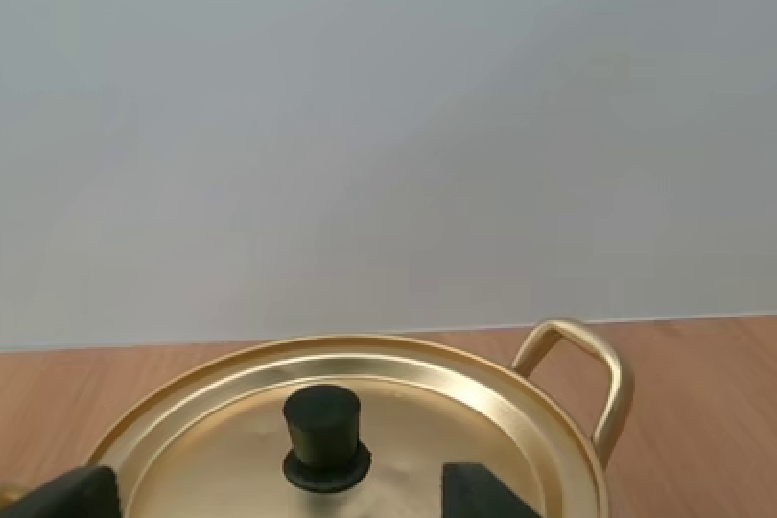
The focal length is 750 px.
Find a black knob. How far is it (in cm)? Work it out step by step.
Pixel: (323, 434)
Edges: (327, 384), (327, 494)
Span in the image = 494 − 384 = 110 px
Actual span ≈ 3.3 cm
Distance from the camera = focal length × actual span / span in the image = 750 × 3.3 / 110 = 22.5 cm
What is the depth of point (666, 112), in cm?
39.0
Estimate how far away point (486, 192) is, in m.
0.408
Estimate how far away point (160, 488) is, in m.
0.244
